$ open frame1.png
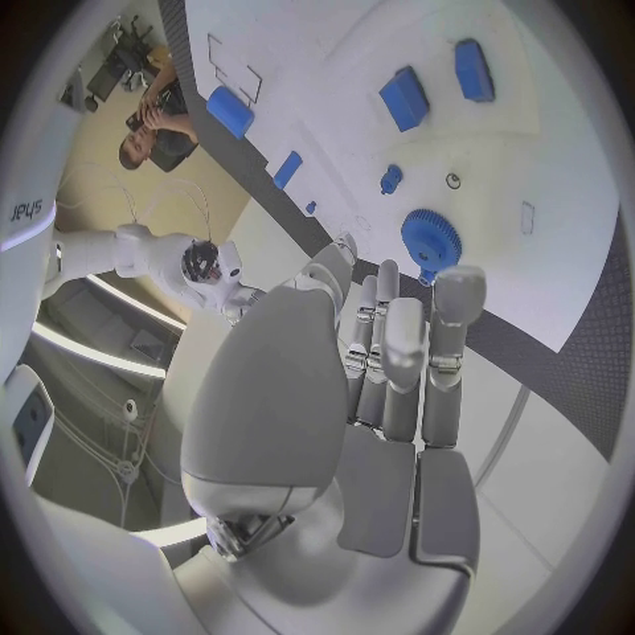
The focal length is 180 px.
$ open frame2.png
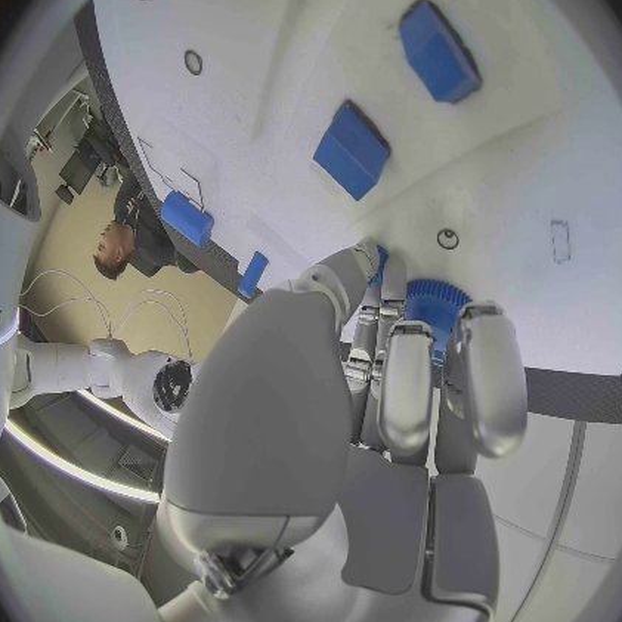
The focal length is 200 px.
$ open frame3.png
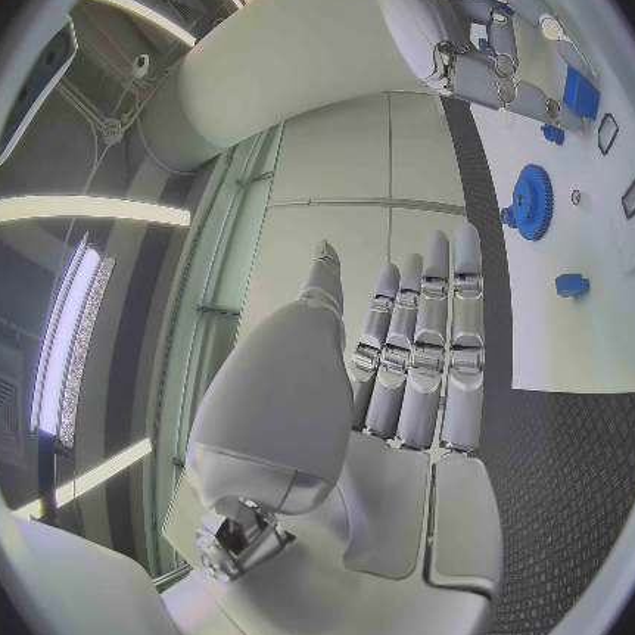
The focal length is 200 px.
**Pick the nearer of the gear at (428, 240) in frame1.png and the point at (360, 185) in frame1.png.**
The gear at (428, 240) in frame1.png.

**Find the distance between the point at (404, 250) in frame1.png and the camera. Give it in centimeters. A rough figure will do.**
About 20 cm from the camera.

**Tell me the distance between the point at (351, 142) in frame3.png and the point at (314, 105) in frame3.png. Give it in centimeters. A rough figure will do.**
It comes to 36 cm.

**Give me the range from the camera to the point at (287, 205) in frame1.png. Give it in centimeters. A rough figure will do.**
Around 38 cm.

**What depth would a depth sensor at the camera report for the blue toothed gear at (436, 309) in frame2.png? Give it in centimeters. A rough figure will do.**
The camera is 11 cm from the blue toothed gear at (436, 309) in frame2.png.

